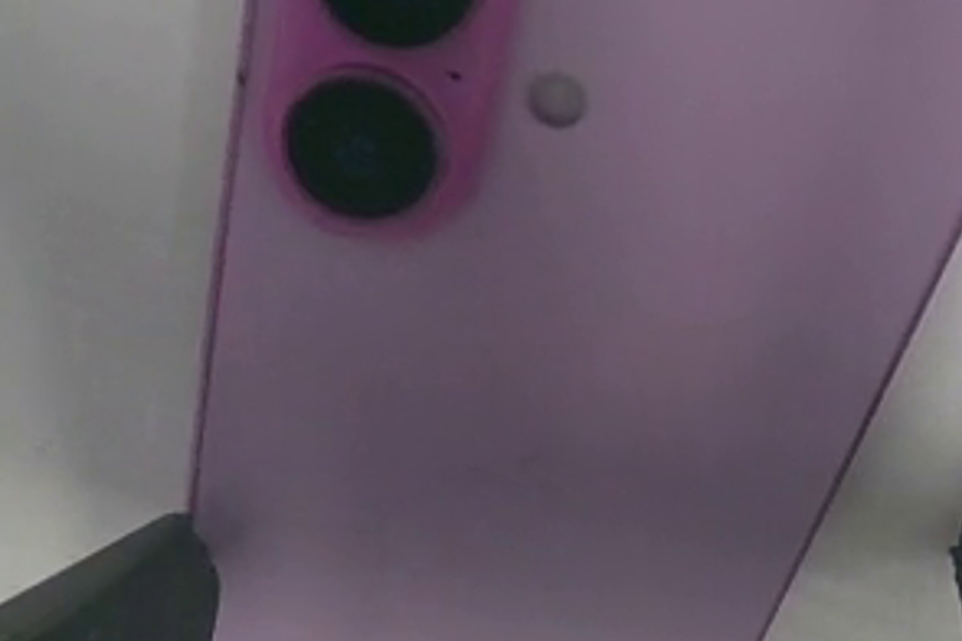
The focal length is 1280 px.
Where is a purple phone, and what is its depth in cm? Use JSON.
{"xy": [580, 466], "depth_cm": 14.3}
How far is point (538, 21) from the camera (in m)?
0.114
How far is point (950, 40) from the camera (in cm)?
11.3
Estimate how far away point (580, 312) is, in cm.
13.2
